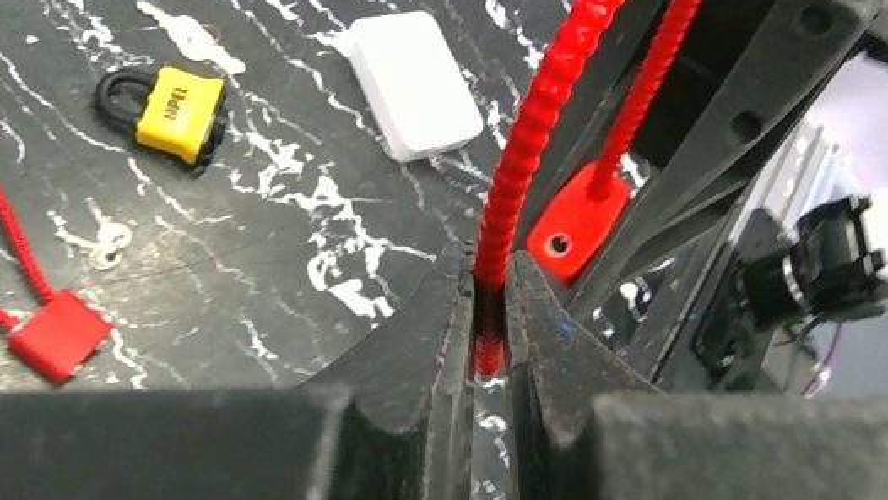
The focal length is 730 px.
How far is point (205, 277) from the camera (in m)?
0.407
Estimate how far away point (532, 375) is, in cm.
8.1
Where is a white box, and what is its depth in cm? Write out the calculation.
Position in the image: (414, 83)
Edges: (376, 15), (443, 151)
Apparent span = √((443 − 376)² + (151 − 15)²) = 152 px
Real span ≈ 10.9 cm
Distance = focal length × real span / apparent span = 730 × 10.9 / 152 = 52.3 cm
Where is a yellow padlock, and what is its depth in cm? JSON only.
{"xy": [179, 112], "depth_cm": 40.8}
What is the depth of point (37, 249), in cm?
36.7
